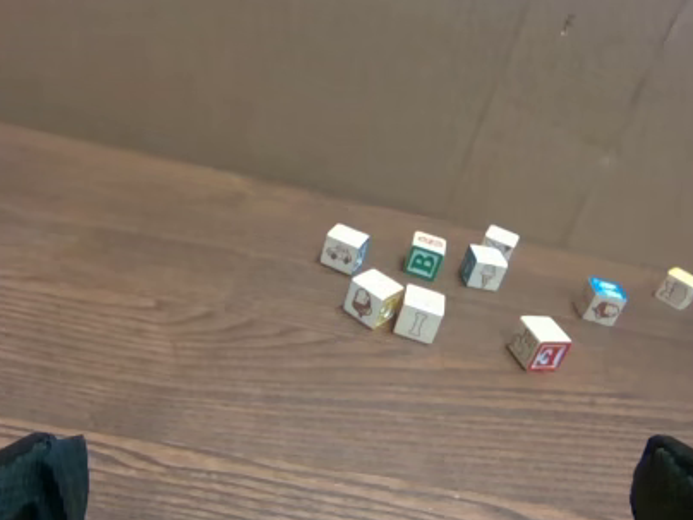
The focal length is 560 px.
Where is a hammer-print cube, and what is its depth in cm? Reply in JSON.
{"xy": [374, 294], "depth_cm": 40.8}
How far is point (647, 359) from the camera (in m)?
0.478
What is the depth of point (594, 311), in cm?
50.8
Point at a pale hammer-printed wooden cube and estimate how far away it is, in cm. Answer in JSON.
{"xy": [424, 302], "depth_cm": 41.2}
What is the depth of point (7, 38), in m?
0.555
